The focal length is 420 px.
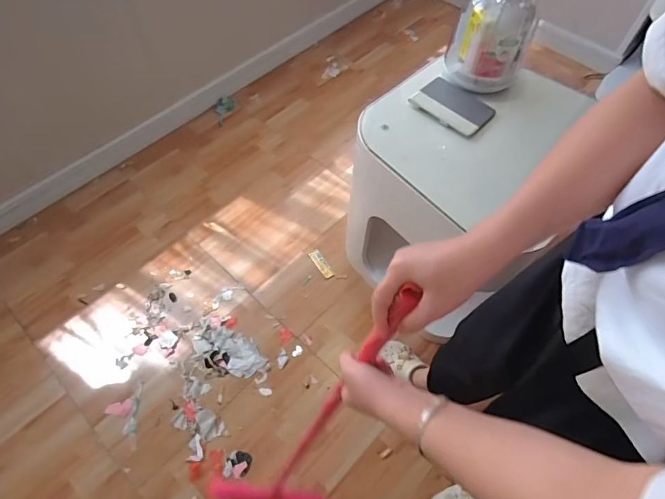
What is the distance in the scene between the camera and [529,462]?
325 millimetres

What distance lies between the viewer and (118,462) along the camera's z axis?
3.599 ft

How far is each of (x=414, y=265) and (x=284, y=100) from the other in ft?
5.47

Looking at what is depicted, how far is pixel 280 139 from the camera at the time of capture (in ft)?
5.86

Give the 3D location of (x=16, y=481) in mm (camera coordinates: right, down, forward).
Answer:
(-847, 620, 1072)

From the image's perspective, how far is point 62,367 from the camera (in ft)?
4.09

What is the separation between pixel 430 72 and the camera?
113.8 cm

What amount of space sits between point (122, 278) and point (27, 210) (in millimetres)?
464

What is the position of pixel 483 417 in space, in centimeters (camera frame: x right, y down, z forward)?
(14.1, 15.8, 38.9)

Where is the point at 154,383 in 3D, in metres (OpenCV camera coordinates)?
(-0.539, 0.404, 1.229)

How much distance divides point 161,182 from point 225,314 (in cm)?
63.7

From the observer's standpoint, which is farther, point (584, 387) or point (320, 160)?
point (320, 160)

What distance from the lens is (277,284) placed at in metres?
1.42

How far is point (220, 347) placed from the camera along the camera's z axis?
4.199 ft

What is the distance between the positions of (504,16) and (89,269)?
1.43 metres

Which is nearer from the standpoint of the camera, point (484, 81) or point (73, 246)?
point (484, 81)

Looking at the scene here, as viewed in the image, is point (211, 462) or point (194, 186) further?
point (194, 186)

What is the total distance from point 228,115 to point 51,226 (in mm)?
821

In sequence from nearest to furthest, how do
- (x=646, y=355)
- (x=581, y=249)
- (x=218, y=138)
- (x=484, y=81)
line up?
(x=646, y=355), (x=581, y=249), (x=484, y=81), (x=218, y=138)

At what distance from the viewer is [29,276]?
1376mm

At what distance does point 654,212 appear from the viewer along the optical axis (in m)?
0.26

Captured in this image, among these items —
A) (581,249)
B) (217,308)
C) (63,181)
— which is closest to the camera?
(581,249)

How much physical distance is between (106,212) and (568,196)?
5.130ft
